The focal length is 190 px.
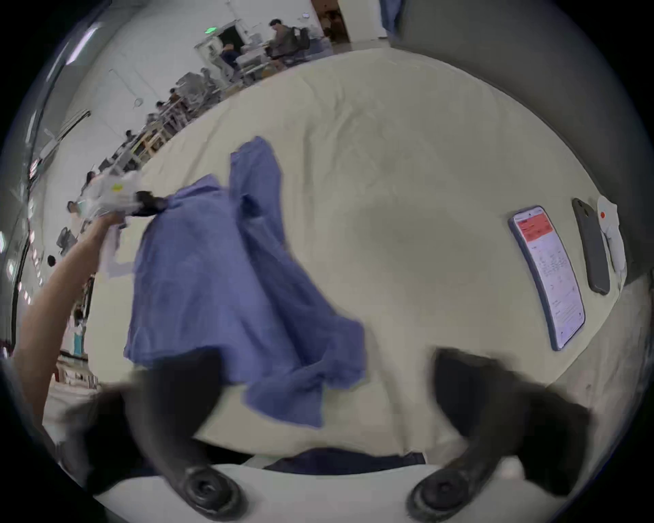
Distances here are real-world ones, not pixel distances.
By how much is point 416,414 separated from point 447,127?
15.81 inches

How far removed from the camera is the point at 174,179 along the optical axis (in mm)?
446

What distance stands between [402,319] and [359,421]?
0.338 feet

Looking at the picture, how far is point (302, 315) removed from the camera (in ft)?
0.59

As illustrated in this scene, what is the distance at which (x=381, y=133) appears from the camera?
261mm

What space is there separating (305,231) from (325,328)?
0.11 m

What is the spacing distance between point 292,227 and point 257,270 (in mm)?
68

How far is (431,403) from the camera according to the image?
124 millimetres

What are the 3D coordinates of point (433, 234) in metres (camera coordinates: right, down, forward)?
(0.111, -0.028, 0.181)

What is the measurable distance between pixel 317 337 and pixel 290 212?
0.16m

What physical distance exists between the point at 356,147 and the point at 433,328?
0.26 metres

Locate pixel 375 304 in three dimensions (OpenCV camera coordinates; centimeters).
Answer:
(4.5, 3.9, 17.2)

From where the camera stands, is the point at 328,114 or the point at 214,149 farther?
the point at 214,149

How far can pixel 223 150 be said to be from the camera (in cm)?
39.4

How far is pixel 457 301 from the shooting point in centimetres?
15.1

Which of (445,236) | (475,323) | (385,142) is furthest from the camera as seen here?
(385,142)

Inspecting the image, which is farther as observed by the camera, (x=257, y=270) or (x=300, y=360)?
(x=257, y=270)

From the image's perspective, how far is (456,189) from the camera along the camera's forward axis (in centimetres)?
19.2

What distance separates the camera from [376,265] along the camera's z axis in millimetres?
186

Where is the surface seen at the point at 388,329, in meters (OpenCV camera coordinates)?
(0.055, 0.060, 0.160)

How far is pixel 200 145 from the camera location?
49.3 cm

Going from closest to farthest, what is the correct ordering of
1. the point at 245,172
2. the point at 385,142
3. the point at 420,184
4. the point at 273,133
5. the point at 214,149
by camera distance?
1. the point at 420,184
2. the point at 385,142
3. the point at 245,172
4. the point at 273,133
5. the point at 214,149
